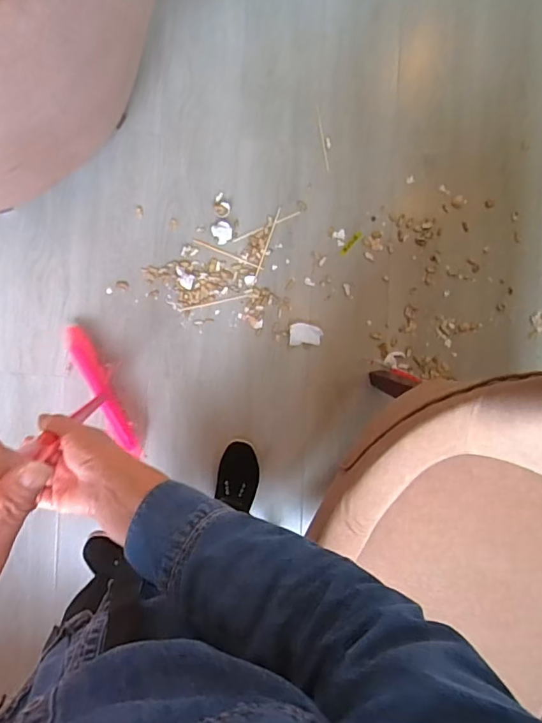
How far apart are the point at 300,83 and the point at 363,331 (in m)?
0.551

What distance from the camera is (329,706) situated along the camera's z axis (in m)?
0.277

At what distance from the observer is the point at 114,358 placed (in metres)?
1.166

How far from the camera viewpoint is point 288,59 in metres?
1.062

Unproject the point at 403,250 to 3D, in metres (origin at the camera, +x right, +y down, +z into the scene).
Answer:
(0.296, -0.248, 1.118)

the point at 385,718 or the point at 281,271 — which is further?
the point at 281,271

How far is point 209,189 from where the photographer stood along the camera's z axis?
1.132 m

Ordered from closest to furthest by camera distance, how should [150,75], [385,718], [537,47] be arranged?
1. [385,718]
2. [537,47]
3. [150,75]

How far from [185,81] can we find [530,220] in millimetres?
800

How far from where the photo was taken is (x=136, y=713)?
0.805 feet

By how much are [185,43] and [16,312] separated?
0.705 meters

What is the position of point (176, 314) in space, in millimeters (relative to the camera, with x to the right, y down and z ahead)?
(-220, -111, 1174)

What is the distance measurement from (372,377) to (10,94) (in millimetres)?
865

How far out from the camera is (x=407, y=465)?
28.47 inches

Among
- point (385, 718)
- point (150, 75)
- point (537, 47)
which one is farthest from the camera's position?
point (150, 75)

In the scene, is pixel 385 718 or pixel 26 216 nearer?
pixel 385 718

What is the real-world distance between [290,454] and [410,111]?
0.797m

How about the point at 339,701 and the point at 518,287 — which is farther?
the point at 518,287

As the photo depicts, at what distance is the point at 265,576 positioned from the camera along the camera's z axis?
35.2cm

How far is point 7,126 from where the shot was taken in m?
0.610

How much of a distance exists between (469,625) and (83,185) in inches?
44.99

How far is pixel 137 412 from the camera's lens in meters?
1.184

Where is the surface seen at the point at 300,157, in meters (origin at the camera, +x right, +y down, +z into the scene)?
(0.064, -0.453, 1.115)
